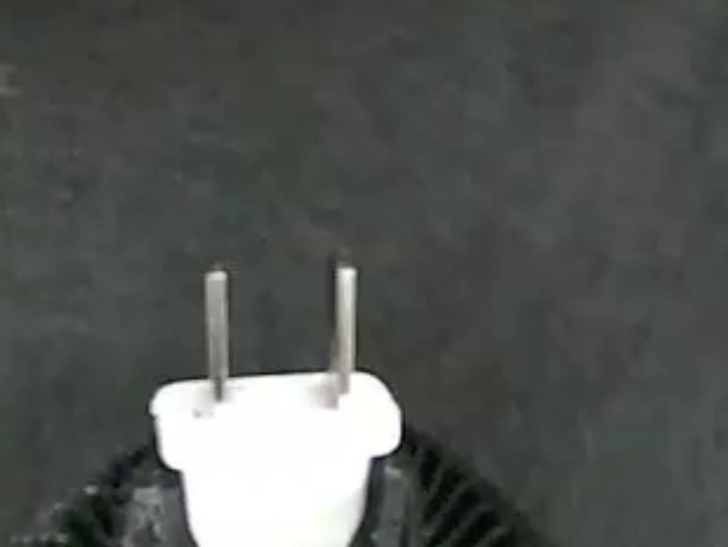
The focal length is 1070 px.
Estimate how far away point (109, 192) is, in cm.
13.3
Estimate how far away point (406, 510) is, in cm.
11.6
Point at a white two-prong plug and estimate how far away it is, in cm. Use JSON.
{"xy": [274, 453], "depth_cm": 11.7}
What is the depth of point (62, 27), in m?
0.125
